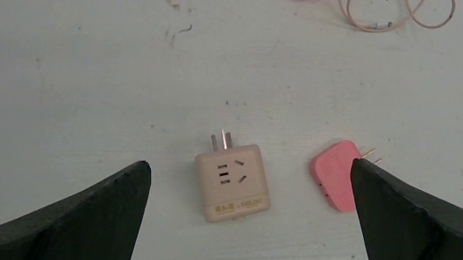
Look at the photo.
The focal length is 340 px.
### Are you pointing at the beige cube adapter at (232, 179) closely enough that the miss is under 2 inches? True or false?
false

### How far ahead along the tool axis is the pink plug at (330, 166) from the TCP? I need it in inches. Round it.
approx. 4 inches

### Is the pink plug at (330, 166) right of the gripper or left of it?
right

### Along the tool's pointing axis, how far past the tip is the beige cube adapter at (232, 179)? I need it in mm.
approx. 63 millimeters

